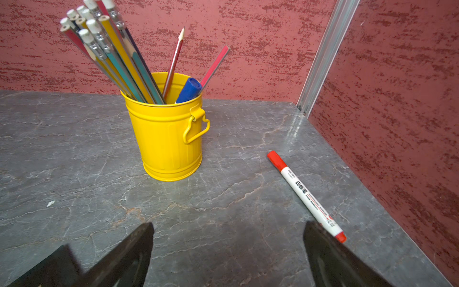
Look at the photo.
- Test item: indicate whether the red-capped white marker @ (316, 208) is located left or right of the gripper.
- Right
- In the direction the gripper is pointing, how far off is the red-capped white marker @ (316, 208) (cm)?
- 8.9 cm
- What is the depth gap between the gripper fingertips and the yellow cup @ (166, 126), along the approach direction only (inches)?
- 4.1 in
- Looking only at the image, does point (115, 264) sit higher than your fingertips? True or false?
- False
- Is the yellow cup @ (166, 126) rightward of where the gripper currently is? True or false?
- False
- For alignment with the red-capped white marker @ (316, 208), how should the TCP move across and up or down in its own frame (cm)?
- Right by 11.6 cm, then down by 8.0 cm
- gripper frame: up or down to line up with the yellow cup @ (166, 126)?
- Up
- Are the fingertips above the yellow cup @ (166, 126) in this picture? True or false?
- False
